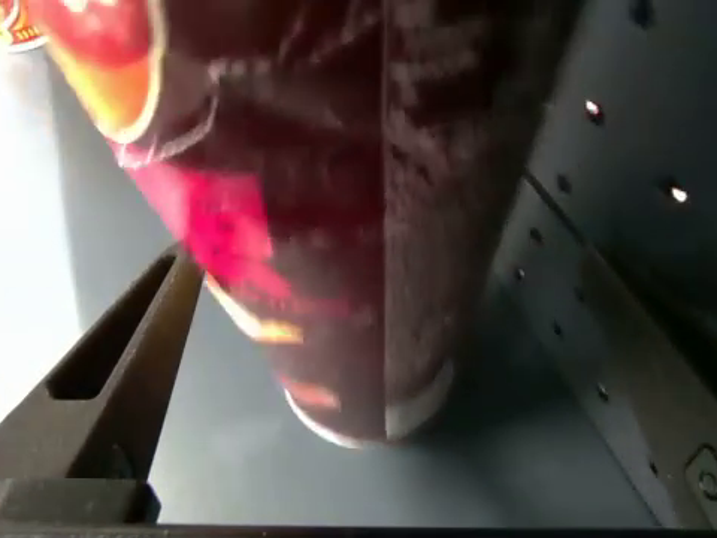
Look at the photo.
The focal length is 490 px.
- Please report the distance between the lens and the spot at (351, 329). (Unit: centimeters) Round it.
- Around 9 cm.
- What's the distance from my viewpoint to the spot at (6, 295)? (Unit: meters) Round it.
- Around 0.23 m.
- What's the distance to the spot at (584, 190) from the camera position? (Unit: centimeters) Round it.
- Around 13 cm.
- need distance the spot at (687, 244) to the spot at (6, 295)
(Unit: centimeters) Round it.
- Around 26 cm.
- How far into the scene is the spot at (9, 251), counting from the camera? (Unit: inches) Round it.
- Around 9 in.
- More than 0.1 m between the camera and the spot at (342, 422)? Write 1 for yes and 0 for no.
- 1
